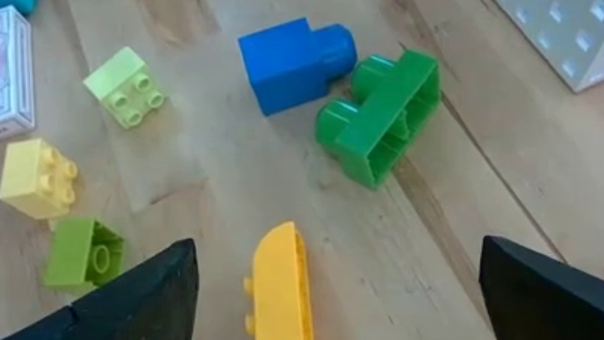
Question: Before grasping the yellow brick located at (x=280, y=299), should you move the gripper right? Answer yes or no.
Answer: No

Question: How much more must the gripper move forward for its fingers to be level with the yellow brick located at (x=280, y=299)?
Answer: 2.9 in

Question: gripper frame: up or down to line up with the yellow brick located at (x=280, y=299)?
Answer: Down

